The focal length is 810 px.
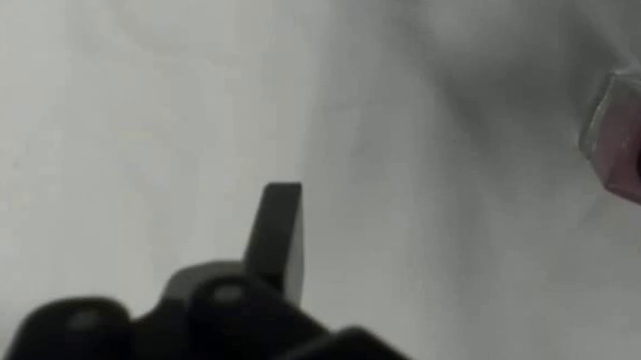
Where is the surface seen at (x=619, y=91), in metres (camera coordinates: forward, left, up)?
(0.232, -0.088, 0.026)

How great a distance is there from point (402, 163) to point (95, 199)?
0.103m

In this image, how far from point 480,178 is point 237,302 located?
0.153 m

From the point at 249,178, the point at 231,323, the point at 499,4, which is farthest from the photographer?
the point at 249,178

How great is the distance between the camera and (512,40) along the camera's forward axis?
24.2 cm

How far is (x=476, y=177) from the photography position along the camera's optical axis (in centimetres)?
25.5

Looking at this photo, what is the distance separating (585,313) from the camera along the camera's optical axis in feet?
0.854

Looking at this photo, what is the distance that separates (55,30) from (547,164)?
16.3 centimetres

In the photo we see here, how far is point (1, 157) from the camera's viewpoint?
0.910 ft

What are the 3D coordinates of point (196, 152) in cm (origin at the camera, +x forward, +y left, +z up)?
(26.7, 4.0, 0.9)

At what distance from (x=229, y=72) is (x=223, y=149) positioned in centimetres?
2.5

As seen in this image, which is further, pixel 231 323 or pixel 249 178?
pixel 249 178

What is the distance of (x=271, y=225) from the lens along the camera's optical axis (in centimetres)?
14.0

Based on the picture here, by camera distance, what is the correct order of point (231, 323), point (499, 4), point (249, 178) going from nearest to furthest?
1. point (231, 323)
2. point (499, 4)
3. point (249, 178)

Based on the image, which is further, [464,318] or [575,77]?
[464,318]

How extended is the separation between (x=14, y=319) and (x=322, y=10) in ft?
0.500

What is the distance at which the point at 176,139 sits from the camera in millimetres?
267

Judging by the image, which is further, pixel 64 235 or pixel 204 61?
pixel 64 235

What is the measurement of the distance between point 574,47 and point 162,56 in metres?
0.129

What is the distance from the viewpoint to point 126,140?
0.884ft

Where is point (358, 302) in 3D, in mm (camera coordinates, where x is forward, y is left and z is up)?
(271, -13, -40)

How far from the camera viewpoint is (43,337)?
108 millimetres

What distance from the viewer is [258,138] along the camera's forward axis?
0.262 meters
